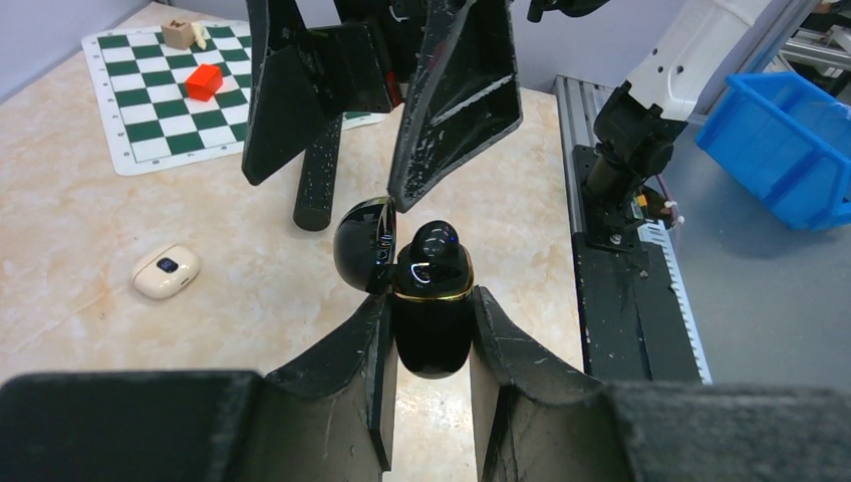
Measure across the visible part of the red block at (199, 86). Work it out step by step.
Real span: about 5.7 cm
Opposite edges: (189, 97), (219, 67)
Span in the image = sqrt((219 - 189)^2 + (97 - 67)^2) = 42 px
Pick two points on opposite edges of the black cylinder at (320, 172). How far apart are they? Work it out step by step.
Real span: about 3.6 cm
Opposite edges: (302, 170), (335, 174)
Span in the image = sqrt((335 - 302)^2 + (174 - 170)^2) = 33 px
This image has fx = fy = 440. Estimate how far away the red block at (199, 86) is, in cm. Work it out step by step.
Depth = focal length * real span / span in the image = 440 * 5.7 / 42 = 59.7 cm
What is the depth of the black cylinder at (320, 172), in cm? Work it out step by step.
Depth = focal length * real span / span in the image = 440 * 3.6 / 33 = 48.0 cm
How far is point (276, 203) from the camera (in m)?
0.49
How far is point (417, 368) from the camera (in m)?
0.12
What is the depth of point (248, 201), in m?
0.48
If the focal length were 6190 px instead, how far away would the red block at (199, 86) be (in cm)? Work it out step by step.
Depth = focal length * real span / span in the image = 6190 * 5.7 / 42 = 840.1 cm
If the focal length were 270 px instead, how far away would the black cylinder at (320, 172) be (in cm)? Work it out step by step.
Depth = focal length * real span / span in the image = 270 * 3.6 / 33 = 29.5 cm
